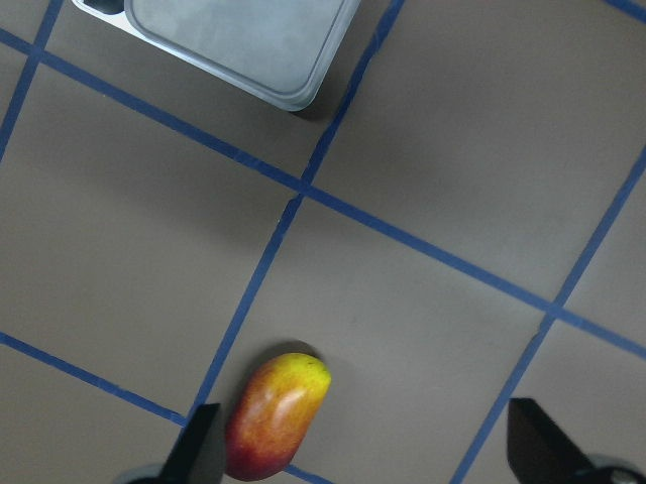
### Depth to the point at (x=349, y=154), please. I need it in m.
0.380m

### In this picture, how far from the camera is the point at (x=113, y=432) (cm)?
42.2cm

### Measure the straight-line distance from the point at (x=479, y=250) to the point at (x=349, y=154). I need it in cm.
13.4cm

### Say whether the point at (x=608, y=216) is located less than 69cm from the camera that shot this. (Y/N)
Y

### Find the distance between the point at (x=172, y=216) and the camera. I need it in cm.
39.1cm

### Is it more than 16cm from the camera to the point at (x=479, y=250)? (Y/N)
Y

